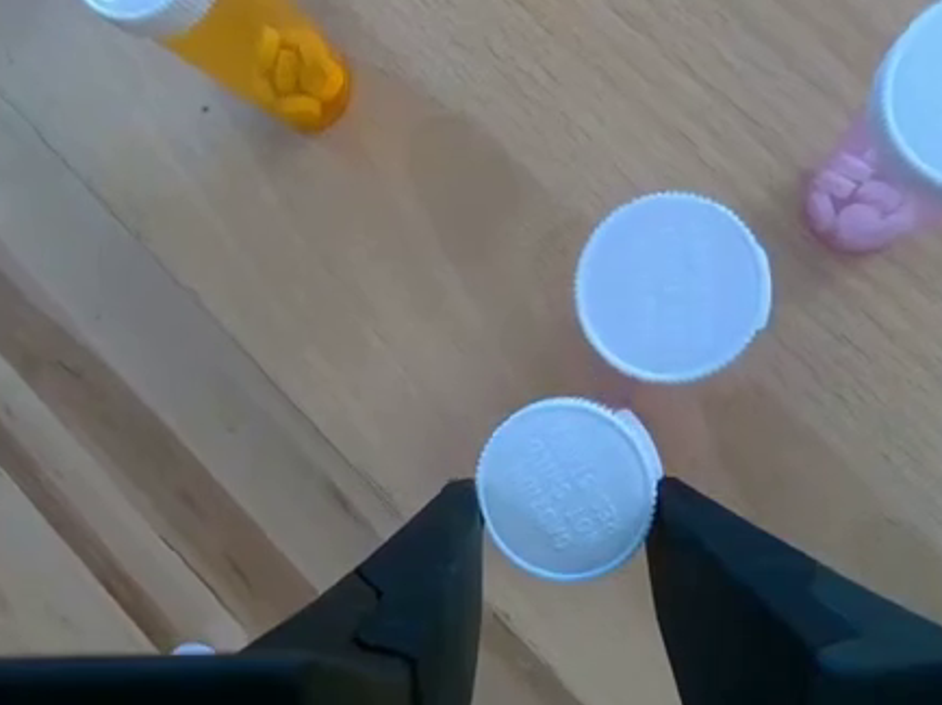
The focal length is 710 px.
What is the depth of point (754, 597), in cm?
7.0
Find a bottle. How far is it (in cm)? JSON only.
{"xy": [244, 37], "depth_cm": 13.1}
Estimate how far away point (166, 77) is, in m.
0.179
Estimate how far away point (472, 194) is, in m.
0.164
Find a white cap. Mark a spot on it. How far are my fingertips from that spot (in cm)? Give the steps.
Where the fingertips would meet: at (575, 507), depth ≈ 10.9 cm
White cap: at (567, 476), depth ≈ 9.6 cm
Ahead = object depth - fingertip depth = 9.6 - 10.9 = -1.3 cm
Right of the fingertips ≈ -0.2 cm
Down from the fingertips ≈ -0.6 cm
Total distance = sqrt(ahead^2 + right^2 + down^2) = sqrt((-1.3)^2 + (-0.2)^2 + (-0.6)^2) = 1.4 cm
